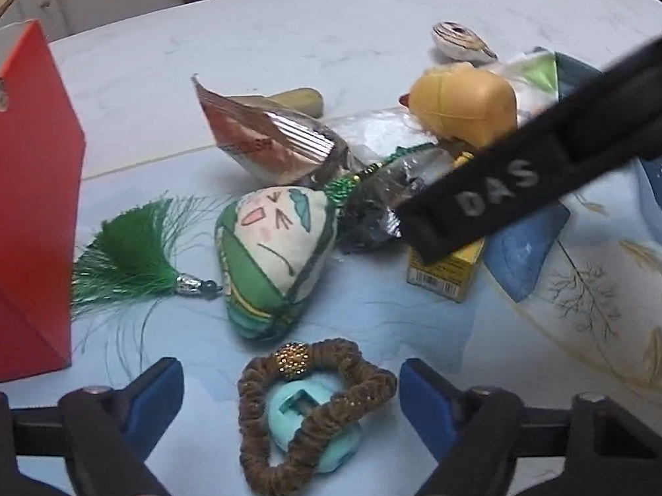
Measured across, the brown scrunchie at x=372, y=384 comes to 2.6 in.
